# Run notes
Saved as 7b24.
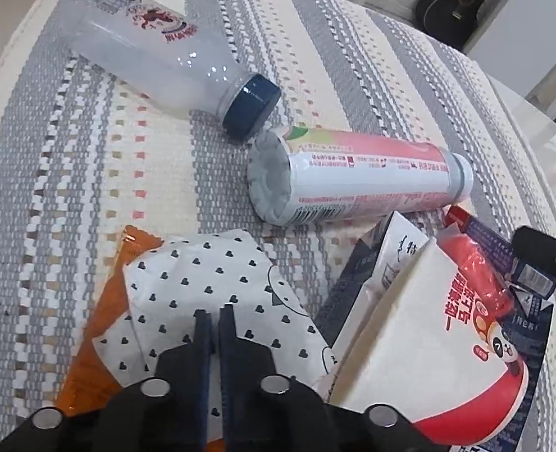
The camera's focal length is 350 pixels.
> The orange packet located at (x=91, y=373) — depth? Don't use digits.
eleven centimetres
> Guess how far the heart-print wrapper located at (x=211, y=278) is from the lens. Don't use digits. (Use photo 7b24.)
thirteen centimetres
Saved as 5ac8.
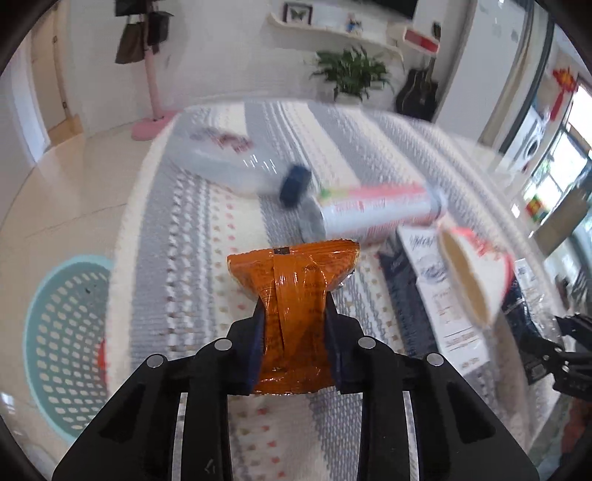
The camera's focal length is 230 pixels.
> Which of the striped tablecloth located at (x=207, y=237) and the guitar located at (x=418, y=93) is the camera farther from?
the guitar
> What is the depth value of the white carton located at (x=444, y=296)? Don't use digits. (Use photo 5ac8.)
fourteen centimetres
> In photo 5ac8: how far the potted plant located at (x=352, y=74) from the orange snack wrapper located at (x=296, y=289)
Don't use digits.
one hundred forty-one centimetres
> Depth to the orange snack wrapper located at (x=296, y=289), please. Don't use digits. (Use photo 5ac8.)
eleven centimetres
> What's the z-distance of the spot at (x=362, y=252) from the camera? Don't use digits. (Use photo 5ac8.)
twenty centimetres
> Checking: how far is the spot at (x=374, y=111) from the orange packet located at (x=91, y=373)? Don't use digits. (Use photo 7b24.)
twenty-eight centimetres
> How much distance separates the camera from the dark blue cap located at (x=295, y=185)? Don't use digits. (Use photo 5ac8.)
twenty centimetres
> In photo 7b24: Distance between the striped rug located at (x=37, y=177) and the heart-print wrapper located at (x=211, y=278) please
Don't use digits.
eleven centimetres
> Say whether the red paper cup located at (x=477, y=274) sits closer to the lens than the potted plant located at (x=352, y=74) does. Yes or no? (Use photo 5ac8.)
yes
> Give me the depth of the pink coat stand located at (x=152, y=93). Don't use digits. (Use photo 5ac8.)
eighty-seven centimetres
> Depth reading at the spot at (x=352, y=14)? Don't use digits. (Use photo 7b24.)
thirty-eight centimetres
